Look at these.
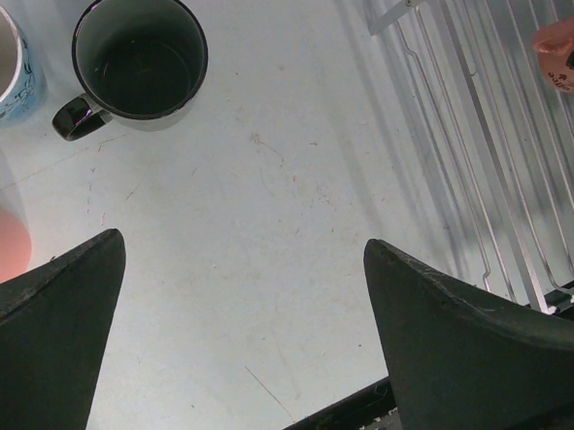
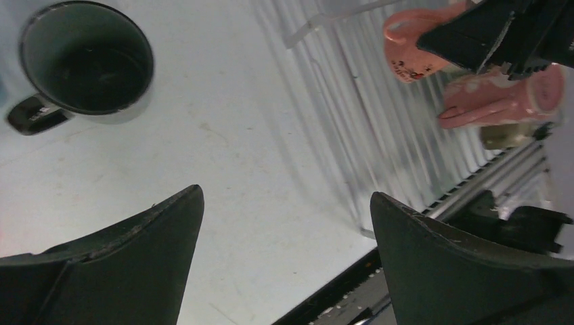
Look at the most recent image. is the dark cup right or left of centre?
left
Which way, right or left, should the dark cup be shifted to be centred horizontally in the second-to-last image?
right
